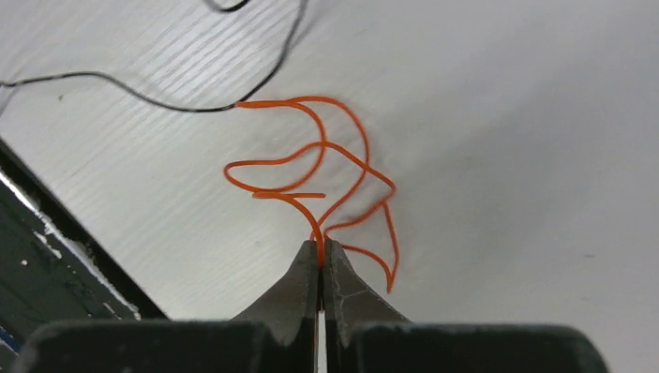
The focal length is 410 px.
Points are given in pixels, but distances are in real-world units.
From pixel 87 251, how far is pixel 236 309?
2.84 inches

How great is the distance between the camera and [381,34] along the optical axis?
156mm

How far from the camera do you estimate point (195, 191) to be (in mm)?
173

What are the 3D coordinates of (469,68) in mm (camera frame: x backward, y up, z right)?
(-159, 45, 54)

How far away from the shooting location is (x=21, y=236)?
0.584ft

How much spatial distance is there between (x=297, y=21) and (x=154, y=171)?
0.281ft

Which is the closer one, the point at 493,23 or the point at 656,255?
the point at 493,23

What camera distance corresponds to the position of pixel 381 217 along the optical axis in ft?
0.572

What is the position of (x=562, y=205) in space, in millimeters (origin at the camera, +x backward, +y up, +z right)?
(-171, -8, 99)

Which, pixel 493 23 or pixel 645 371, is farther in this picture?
pixel 645 371

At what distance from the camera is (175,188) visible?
0.566 ft

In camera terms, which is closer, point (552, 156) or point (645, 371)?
point (552, 156)

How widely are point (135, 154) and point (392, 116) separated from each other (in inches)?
4.24

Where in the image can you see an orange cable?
(323, 176)

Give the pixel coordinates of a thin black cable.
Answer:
[117, 82]

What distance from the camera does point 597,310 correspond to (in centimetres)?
18.3

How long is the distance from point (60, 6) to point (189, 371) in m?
0.176

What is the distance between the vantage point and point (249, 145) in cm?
16.8

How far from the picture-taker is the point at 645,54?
0.513 ft
